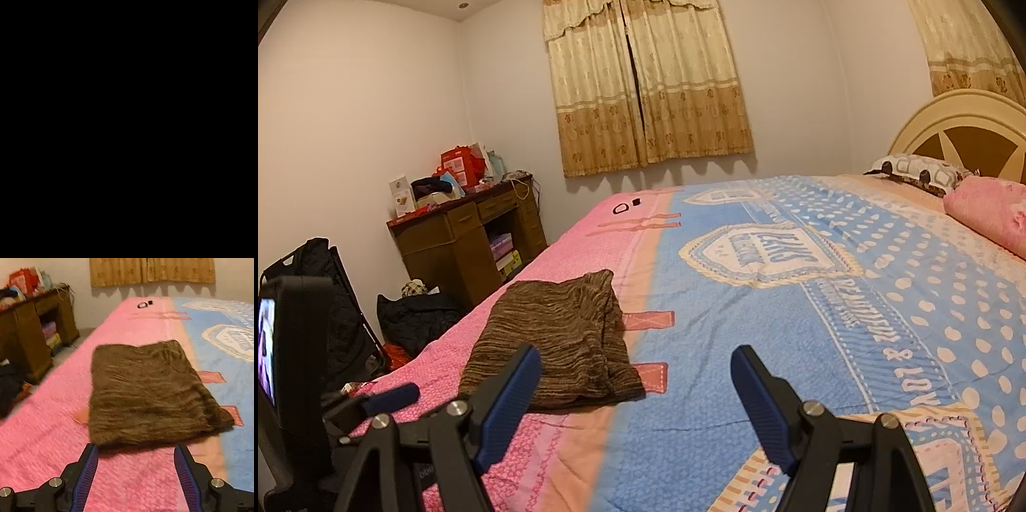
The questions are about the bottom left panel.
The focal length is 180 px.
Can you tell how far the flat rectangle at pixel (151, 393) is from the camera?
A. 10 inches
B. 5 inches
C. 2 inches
A.
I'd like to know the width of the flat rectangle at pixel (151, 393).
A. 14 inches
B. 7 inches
B.
